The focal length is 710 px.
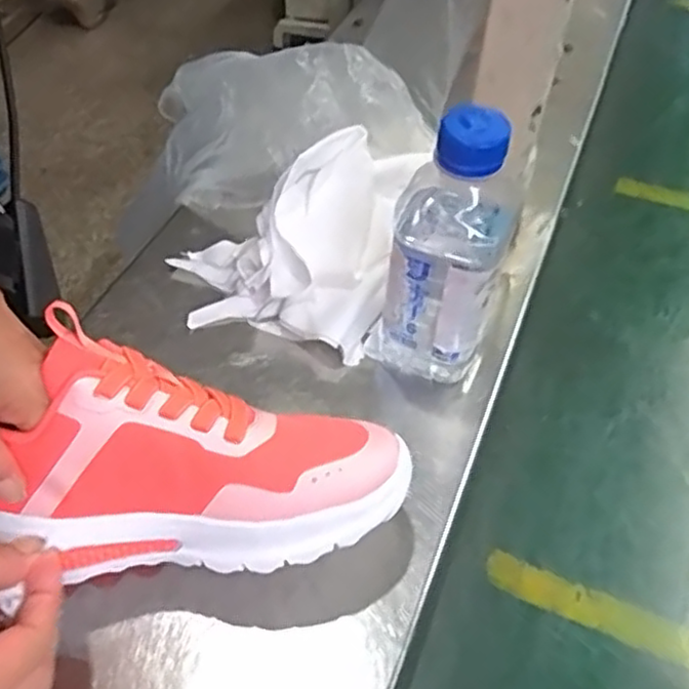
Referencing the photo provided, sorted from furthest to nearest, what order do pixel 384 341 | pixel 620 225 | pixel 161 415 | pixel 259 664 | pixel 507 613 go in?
pixel 620 225 > pixel 384 341 > pixel 507 613 > pixel 259 664 > pixel 161 415

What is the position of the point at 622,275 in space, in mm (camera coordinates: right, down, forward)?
(200, -51, 540)

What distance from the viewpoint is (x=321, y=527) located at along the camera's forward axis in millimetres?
308

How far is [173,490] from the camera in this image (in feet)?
0.995

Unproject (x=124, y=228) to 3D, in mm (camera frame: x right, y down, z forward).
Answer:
(-223, -118, 692)

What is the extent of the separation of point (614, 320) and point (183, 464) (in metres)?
0.328

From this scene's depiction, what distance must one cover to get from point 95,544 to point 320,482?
10.4 centimetres

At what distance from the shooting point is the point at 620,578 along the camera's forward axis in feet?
1.283

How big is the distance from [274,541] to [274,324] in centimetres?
17.8

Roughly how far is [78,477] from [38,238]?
14.3 cm

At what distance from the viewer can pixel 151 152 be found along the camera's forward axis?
1.677 metres

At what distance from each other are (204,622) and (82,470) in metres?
0.103

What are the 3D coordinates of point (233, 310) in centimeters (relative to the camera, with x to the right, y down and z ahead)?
(-7.4, -2.3, 45.8)

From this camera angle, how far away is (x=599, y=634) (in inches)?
14.65

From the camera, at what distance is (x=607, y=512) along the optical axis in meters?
0.413

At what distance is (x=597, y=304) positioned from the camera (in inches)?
20.26

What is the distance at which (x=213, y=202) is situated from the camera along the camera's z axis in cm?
53.6

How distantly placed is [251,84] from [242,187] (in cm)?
7.8

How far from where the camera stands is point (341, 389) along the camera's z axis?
44.1 cm

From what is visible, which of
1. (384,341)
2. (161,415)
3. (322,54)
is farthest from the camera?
(322,54)

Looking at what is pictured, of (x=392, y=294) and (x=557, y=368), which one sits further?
(x=557, y=368)

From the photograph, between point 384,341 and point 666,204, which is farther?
point 666,204
